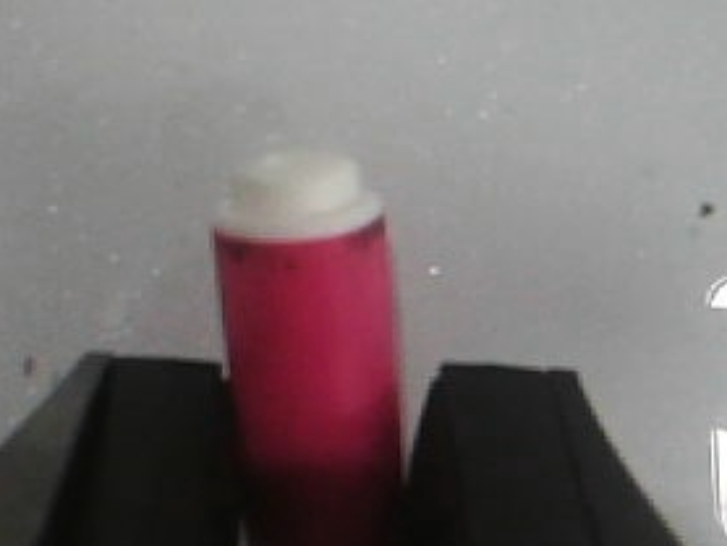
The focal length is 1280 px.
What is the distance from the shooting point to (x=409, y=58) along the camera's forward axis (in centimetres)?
12.2

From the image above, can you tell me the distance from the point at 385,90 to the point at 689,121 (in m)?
0.030

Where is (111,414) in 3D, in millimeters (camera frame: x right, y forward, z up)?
(-20, 104, -11)

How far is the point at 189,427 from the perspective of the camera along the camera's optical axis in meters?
0.103

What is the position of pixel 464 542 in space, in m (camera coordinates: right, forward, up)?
(0.007, 0.091, -0.019)

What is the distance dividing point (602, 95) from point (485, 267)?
0.80 inches

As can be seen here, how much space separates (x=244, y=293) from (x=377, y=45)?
0.032 metres

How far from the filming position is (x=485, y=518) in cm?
9.3

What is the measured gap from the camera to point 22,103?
12.1 centimetres

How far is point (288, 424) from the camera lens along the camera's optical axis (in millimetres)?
106

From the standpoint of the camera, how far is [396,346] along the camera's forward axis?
0.359 ft

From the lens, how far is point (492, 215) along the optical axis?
126 mm

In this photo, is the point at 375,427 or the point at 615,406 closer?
the point at 375,427

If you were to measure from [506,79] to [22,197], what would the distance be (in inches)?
1.89

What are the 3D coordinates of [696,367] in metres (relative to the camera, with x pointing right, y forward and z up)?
(0.033, 0.131, -0.009)

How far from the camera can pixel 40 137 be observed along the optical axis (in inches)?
4.79

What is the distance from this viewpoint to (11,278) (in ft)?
0.409

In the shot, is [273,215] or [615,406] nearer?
[273,215]
